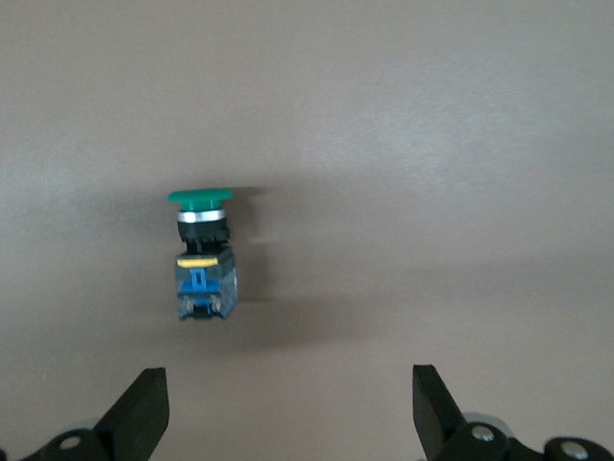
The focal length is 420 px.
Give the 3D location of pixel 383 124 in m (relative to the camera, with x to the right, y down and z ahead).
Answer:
(0.049, -0.068, 0.265)

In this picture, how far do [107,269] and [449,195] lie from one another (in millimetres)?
236

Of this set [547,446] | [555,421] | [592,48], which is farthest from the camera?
[555,421]

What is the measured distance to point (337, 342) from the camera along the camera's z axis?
28.8 cm

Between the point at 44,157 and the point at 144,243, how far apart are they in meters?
0.09

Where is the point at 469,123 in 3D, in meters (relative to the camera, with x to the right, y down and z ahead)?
(0.104, -0.068, 0.262)

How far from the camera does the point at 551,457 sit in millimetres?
94

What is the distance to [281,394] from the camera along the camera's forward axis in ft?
0.97

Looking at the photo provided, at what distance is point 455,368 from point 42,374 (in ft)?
0.96

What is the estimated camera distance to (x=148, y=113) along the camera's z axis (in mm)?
273

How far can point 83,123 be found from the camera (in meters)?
0.28

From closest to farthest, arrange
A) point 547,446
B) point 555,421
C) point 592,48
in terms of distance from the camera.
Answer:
point 547,446, point 592,48, point 555,421

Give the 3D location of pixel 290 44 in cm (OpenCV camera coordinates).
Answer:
(-1.0, -11.7, 26.1)

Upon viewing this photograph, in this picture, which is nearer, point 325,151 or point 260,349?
point 325,151

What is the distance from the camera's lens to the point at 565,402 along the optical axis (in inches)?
11.22

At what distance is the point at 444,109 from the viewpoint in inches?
10.29

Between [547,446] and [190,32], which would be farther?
[190,32]

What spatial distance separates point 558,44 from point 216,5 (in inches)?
8.48

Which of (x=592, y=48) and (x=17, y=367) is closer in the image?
(x=592, y=48)

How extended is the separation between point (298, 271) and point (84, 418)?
19.1 cm

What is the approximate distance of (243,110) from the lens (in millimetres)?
269

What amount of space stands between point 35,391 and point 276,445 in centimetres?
17.9

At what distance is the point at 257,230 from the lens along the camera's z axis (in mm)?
280
